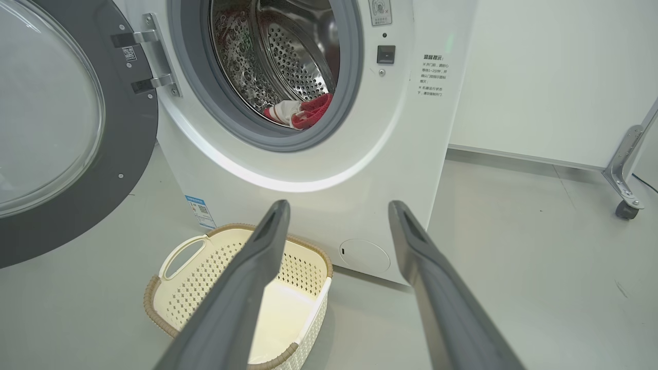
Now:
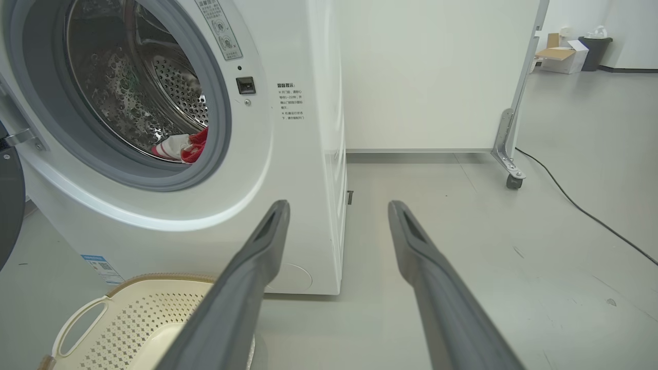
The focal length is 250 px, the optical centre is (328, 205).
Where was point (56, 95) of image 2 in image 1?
[197, 47]
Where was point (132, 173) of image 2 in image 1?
[249, 129]
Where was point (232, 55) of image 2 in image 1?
[381, 21]
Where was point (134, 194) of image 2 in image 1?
[246, 149]
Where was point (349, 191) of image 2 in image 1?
hidden
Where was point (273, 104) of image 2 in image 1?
[412, 76]
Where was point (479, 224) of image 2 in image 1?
[577, 249]
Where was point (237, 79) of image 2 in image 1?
[379, 47]
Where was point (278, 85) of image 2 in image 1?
[425, 56]
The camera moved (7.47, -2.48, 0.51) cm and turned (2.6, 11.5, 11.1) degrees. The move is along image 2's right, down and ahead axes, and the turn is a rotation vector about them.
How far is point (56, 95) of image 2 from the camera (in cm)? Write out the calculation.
Same point in image 1: (197, 47)
Lens distortion: too large to triangulate
Depth by eye ≈ 36.2 cm
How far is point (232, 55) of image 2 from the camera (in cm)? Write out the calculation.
Same point in image 1: (381, 21)
Lens distortion: small
With the camera's turn undone = (381, 21) rotated by (-2.6, -11.5, -11.1) degrees = (296, 38)
Shift in x = 296 - 232 = 64 px
Pixels from centre = 296 - 328 = -32 px
Depth = (focal length · move right - pixels from centre · move ahead) / shift = (250 · 7.47 - (-32) · 0.51) / 64 = (1867.5 - (-16.32)) / 64 = 1883.82 / 64 = 29.4 cm
